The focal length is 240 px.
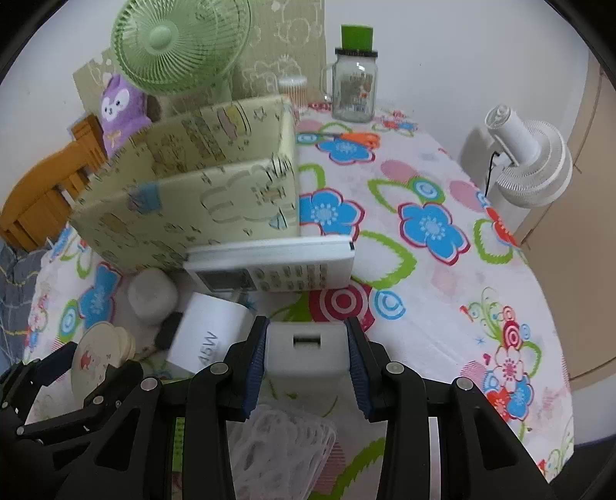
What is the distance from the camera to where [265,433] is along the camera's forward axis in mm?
114

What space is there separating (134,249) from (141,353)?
0.296 feet

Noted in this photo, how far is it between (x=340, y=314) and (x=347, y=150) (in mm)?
239

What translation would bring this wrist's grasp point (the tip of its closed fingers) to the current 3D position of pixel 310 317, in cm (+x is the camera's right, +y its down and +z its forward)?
(0.2, 0.4, 4.4)

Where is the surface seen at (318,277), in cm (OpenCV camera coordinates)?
(0.8, 1.0, 16.9)

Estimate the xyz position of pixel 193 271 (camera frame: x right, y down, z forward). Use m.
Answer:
(-0.082, 0.006, 0.157)

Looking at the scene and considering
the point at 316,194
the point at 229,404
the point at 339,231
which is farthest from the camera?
the point at 316,194

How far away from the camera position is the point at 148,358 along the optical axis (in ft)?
0.507

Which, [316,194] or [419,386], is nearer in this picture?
[419,386]

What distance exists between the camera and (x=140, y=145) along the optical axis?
0.210 meters

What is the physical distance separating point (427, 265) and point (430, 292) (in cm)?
2.8

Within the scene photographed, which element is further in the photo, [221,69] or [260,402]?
[221,69]

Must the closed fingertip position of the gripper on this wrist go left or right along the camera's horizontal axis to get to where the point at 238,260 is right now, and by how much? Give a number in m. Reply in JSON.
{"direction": "left", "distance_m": 0.047}

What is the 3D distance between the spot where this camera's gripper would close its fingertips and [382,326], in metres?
0.067

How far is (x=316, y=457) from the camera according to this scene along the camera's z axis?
104mm

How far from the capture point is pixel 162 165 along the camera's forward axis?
0.811 ft

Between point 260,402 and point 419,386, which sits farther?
point 260,402

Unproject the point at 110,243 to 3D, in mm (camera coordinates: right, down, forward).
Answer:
(-171, -17, 154)

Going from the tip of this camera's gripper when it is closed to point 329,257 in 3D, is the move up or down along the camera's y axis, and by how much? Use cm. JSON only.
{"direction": "up", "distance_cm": 4.1}

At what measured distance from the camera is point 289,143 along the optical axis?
5.31 inches

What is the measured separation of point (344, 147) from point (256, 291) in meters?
0.243

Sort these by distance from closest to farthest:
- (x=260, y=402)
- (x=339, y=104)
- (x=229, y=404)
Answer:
(x=229, y=404) < (x=260, y=402) < (x=339, y=104)

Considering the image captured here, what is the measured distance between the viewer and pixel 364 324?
0.550 feet

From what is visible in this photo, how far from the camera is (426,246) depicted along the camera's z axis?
20.4 cm

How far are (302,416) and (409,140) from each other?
1.302ft

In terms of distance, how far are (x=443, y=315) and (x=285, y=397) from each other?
137 millimetres

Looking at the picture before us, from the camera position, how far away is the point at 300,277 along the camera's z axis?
0.551ft
